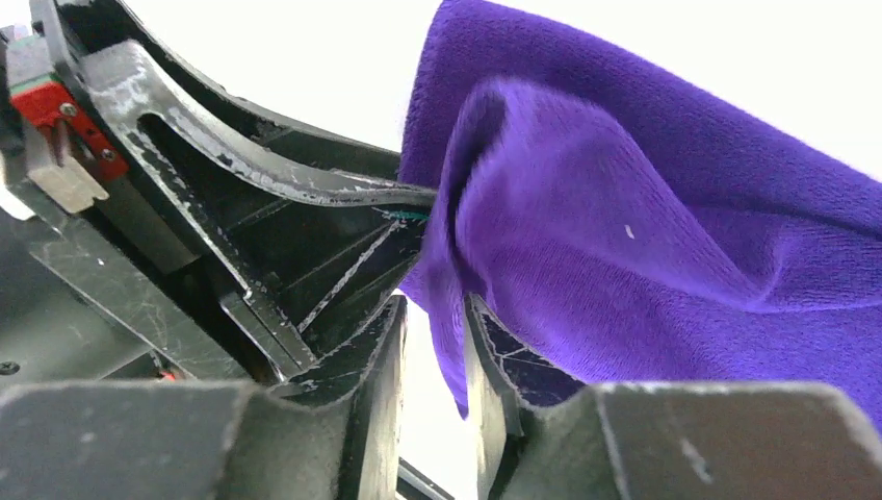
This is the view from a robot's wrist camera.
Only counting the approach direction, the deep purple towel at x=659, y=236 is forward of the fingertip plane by 1.7 cm.
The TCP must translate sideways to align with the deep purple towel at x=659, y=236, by 7.5 cm to the right.
